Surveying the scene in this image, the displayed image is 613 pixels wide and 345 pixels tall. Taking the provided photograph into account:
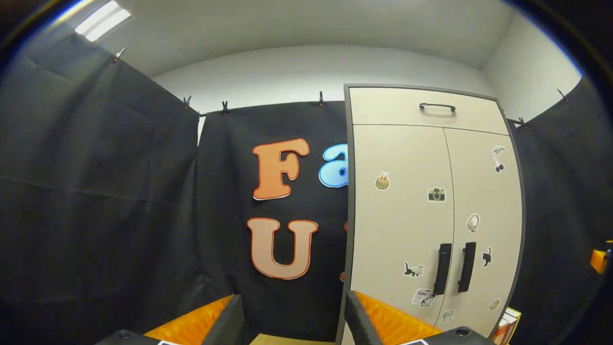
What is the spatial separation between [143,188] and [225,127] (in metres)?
0.660

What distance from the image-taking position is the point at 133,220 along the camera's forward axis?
0.597m

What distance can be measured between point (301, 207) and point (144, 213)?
692mm

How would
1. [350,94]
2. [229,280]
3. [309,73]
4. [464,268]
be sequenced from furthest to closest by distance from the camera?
1. [309,73]
2. [229,280]
3. [350,94]
4. [464,268]

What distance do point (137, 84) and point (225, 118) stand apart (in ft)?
2.045

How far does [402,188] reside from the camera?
508mm

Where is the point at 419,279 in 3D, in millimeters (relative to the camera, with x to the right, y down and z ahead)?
(292, 291, 428)

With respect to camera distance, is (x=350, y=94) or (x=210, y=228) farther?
(x=210, y=228)

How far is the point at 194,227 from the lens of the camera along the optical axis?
950 mm

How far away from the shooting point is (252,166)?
1089 millimetres

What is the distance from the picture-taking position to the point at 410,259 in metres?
0.451

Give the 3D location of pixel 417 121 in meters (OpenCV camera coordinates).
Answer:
(0.319, -0.173, 0.553)

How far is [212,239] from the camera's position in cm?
96.8

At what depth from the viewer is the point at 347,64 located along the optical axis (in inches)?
85.40

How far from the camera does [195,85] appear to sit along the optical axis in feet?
7.881

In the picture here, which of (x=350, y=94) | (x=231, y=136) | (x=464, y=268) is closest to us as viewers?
(x=464, y=268)

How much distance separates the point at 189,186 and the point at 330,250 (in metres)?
0.783

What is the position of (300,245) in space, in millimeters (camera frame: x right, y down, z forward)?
(-25, 375, 939)

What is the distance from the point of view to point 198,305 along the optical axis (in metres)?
0.764

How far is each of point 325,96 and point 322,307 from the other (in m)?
1.277

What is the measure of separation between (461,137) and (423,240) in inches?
13.87

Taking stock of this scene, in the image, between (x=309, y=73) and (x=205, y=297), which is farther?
(x=309, y=73)

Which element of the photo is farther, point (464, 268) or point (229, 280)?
point (229, 280)
